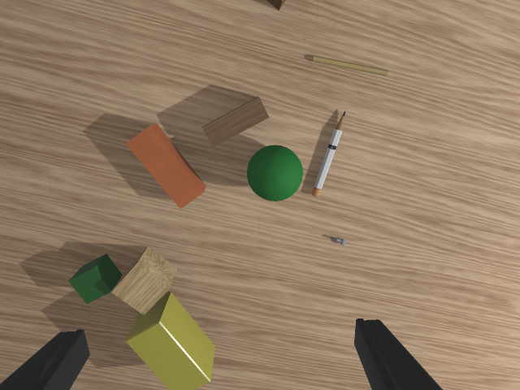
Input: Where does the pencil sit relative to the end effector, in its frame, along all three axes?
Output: Right by 3.5 inches, up by 0.3 inches, forward by 9.4 inches
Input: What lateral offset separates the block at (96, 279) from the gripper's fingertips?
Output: Left by 6.0 inches
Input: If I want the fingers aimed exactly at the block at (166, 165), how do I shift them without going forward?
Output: Left by 2.8 inches, up by 0.2 inches
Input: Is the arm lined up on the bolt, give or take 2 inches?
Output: No
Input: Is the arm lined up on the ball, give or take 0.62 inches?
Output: No
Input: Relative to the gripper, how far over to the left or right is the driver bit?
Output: Right by 4.1 inches
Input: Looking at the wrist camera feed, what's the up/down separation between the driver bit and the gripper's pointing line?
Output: Up by 3.8 inches
